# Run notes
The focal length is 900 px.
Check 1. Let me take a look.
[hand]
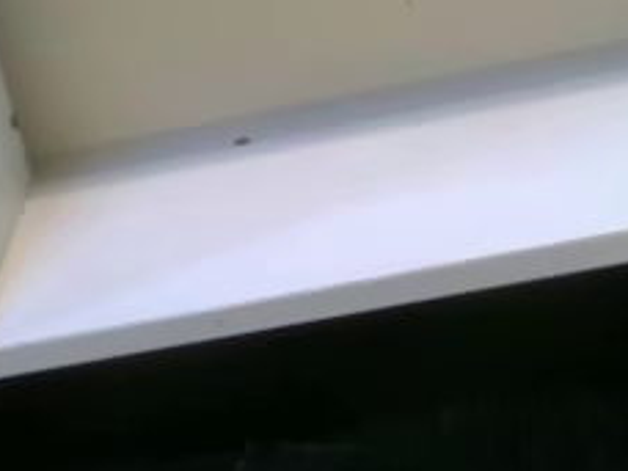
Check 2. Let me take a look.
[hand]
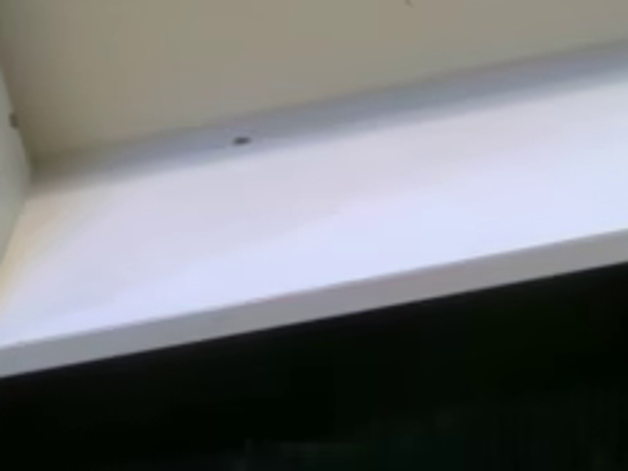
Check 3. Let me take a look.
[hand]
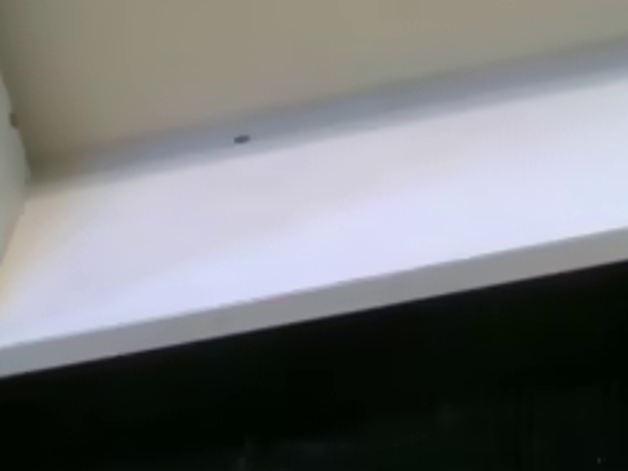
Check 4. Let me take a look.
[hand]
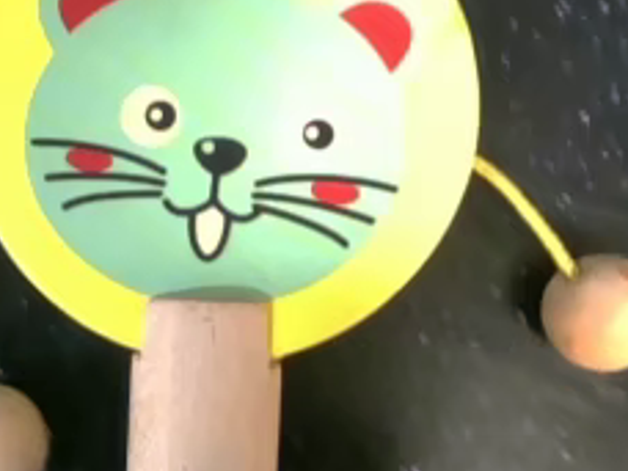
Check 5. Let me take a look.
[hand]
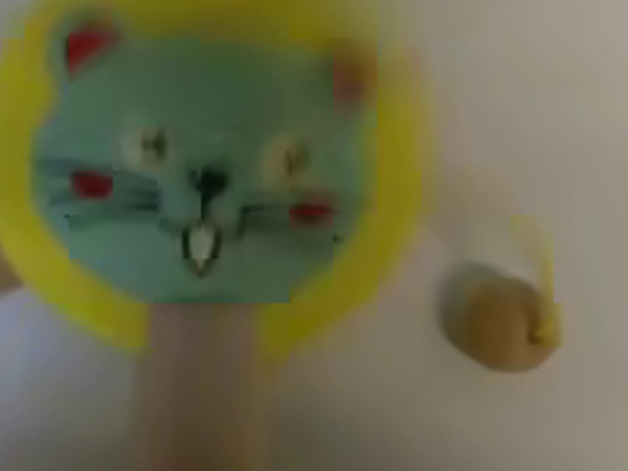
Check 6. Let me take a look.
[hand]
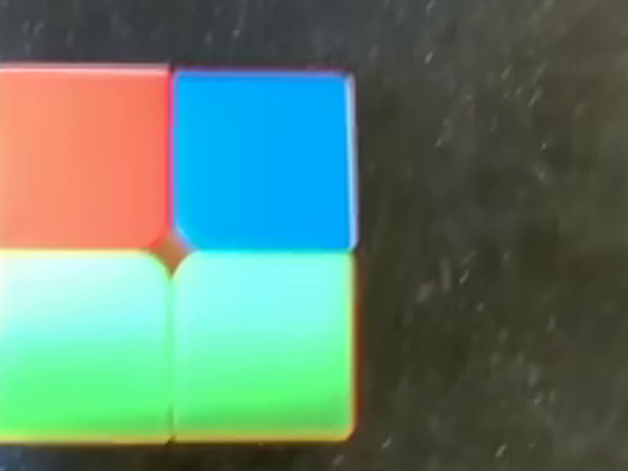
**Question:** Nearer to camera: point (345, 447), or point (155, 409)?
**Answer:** Point (155, 409)

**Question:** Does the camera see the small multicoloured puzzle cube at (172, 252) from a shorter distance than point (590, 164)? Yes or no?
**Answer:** Yes

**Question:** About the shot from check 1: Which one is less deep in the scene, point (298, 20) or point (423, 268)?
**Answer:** Point (423, 268)

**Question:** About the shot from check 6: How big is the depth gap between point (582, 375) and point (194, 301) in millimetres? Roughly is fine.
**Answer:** 62 millimetres

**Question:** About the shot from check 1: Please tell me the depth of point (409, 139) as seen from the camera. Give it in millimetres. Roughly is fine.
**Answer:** 427 millimetres

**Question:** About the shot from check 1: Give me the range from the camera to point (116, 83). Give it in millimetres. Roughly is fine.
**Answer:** 466 millimetres

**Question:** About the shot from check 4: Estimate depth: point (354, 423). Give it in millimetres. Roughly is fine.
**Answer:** 97 millimetres

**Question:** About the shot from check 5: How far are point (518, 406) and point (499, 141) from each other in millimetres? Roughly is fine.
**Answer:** 36 millimetres

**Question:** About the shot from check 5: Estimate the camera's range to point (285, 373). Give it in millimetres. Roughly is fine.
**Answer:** 111 millimetres

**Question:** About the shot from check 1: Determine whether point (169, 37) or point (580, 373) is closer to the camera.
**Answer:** Point (580, 373)

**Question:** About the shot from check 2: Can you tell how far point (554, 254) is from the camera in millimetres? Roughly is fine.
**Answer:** 319 millimetres

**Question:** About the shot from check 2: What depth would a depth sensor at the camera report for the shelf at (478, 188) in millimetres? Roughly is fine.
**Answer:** 368 millimetres

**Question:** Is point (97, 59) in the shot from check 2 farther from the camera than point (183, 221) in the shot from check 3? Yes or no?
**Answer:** Yes

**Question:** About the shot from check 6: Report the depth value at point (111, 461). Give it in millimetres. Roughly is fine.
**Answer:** 161 millimetres

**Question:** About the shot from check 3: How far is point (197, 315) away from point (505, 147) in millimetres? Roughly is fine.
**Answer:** 164 millimetres

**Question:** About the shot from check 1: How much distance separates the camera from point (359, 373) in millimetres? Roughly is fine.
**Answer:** 412 millimetres

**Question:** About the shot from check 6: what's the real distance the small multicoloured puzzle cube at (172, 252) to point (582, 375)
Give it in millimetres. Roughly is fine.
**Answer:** 96 millimetres

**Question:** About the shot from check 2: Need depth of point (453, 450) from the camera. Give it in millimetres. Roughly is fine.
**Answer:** 360 millimetres

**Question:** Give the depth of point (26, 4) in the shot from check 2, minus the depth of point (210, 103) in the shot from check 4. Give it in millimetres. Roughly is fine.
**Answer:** 356 millimetres

